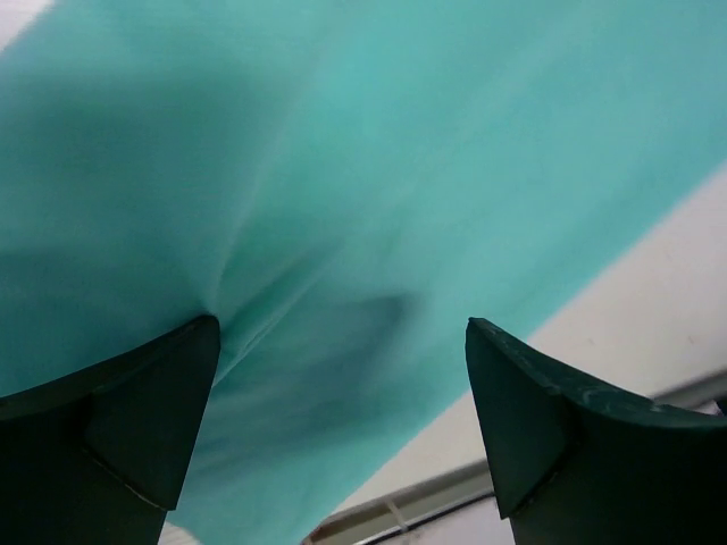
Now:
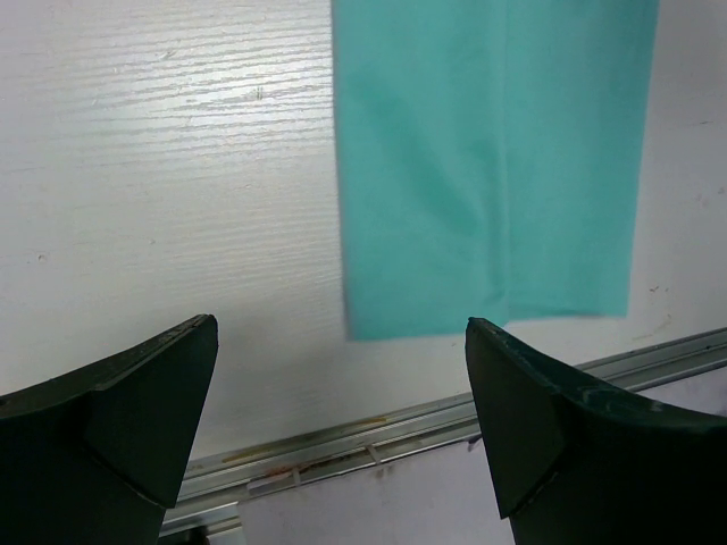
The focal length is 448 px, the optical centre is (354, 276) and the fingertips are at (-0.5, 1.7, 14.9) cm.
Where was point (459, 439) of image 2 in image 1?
[482, 494]
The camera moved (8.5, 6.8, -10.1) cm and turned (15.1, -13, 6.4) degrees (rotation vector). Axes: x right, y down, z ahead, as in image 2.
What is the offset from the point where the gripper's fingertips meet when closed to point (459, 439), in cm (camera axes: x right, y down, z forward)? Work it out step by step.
Match in image 1: (482, 494)
Lens distortion: small
Corrected for the turn = (482, 494) rotated by (-15.1, 13, -6.4) degrees = (684, 678)
Parallax in y = 678 − 439 = 239 px
Pixels from centre = 678 − 276 = 402 px
Depth = (focal length × move down − pixels from centre × move ahead) ÷ parallax = (448 × 6.8 − 402 × (-10.1)) ÷ 239 = (3046.4 − (-4060.2)) ÷ 239 = 7106.6 ÷ 239 = 29.7 cm
Right of the camera = (x − centre x) × depth ÷ focal length = (459 − 354) × 29.7 ÷ 448 = 7.0 cm
Down from the camera = (y − centre y) × depth ÷ focal length = (439 − 276) × 29.7 ÷ 448 = 10.8 cm
Offset = (right, down, depth) − fingertips = (7.0, 10.8, 29.7) − (-0.5, 1.7, 14.9) = (7.5, 9.1, 14.8) cm
Would the fingertips close on that exact spot? no
